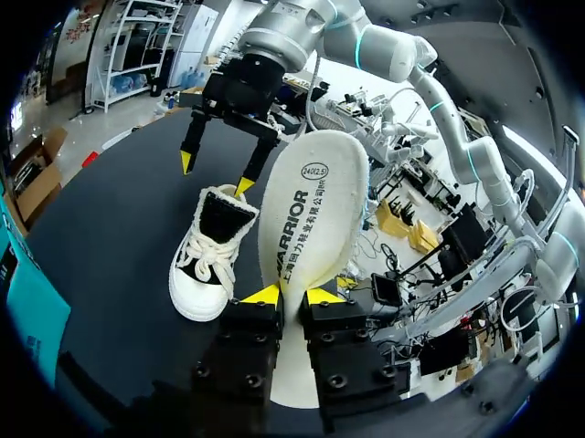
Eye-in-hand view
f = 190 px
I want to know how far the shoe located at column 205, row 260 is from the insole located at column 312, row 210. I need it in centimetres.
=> approximately 17.9 centimetres
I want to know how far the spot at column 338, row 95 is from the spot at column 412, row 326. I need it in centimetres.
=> approximately 470.0 centimetres
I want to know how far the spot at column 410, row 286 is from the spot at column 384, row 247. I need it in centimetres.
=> approximately 93.1 centimetres
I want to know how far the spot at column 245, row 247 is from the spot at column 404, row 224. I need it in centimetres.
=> approximately 234.1 centimetres
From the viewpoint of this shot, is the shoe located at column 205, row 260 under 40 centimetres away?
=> yes
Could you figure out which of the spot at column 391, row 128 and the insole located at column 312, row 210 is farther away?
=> the spot at column 391, row 128
